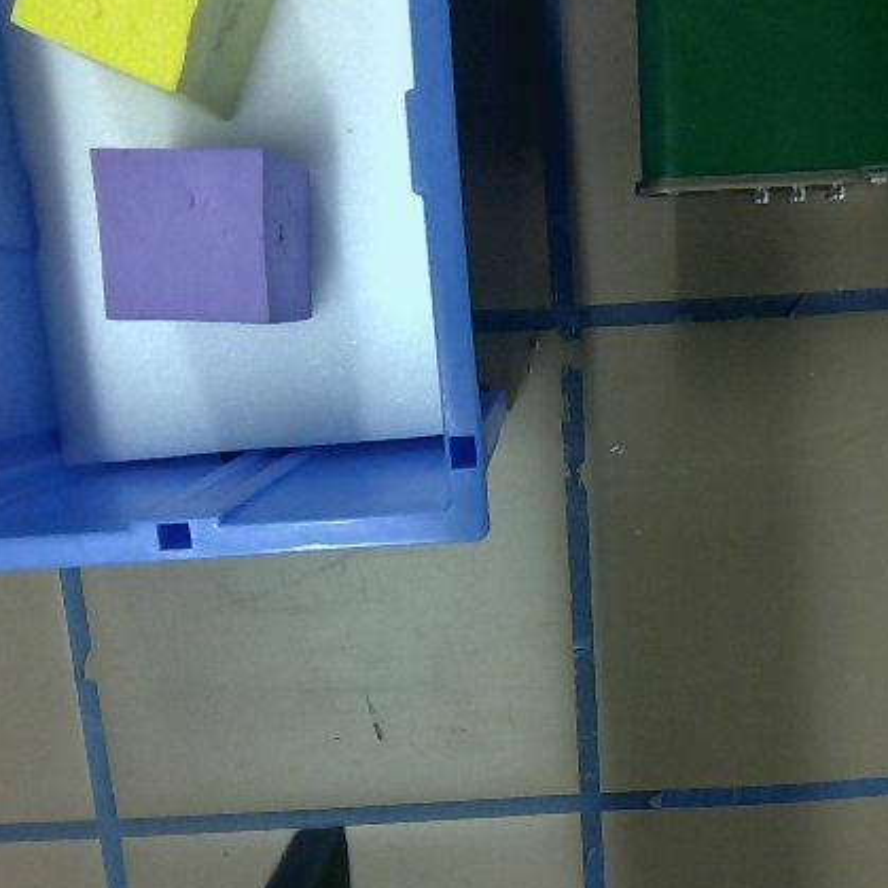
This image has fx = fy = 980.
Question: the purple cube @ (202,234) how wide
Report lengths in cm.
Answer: 7.7 centimetres

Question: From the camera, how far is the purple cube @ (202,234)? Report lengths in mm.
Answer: 342 millimetres

